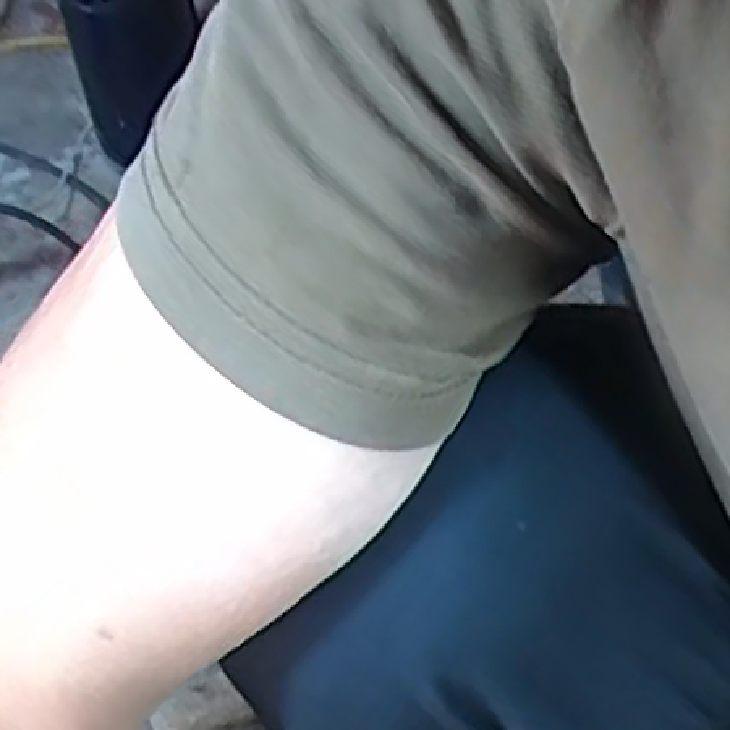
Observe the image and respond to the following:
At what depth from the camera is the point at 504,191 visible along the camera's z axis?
0.19 m

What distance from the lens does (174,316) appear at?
198 mm

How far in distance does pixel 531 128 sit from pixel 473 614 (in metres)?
0.10

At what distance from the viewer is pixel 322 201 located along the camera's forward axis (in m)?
0.19

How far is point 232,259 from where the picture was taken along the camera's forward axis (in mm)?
191

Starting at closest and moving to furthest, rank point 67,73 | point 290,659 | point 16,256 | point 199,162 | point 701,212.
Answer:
point 701,212 → point 199,162 → point 290,659 → point 16,256 → point 67,73

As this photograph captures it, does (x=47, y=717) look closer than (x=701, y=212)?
No

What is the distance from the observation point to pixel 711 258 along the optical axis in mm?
179

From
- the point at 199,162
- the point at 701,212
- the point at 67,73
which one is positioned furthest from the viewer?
the point at 67,73

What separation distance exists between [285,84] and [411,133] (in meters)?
0.03

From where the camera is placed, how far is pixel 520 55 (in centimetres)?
17.5

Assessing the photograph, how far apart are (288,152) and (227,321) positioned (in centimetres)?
3.2

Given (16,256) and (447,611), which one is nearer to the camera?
(447,611)

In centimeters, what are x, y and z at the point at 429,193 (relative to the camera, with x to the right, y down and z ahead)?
(1.1, -3.0, 18.4)

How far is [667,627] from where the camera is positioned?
0.26 metres

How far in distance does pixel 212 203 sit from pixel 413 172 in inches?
1.50

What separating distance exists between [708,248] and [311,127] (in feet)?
0.23

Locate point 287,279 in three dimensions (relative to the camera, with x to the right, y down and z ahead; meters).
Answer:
(-0.014, -0.015, 0.188)

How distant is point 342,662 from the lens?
21.3 cm

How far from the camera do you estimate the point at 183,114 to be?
0.667ft

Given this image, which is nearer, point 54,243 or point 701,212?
point 701,212

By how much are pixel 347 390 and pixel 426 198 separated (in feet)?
0.12

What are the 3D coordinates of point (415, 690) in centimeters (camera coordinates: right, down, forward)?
(1.0, 6.5, 21.3)
